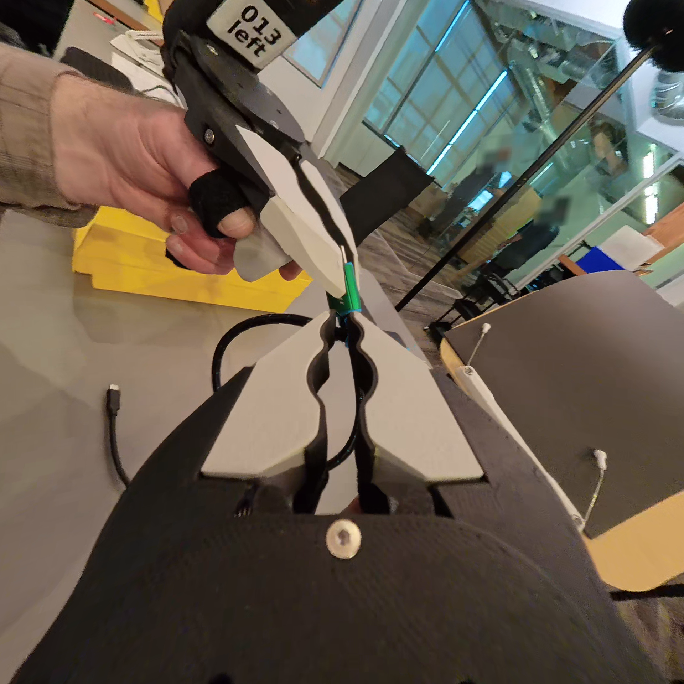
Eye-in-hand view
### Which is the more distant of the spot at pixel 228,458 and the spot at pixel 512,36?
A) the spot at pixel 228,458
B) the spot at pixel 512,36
B

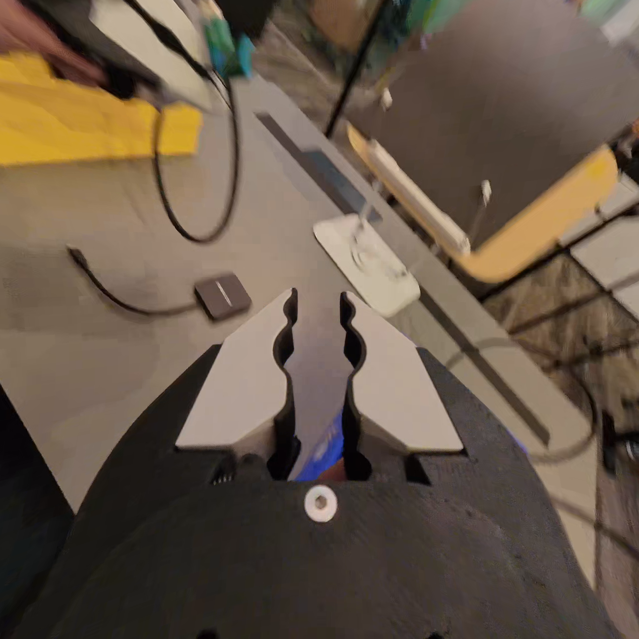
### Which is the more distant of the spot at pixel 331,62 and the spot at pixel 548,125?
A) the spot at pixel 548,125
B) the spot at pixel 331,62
B

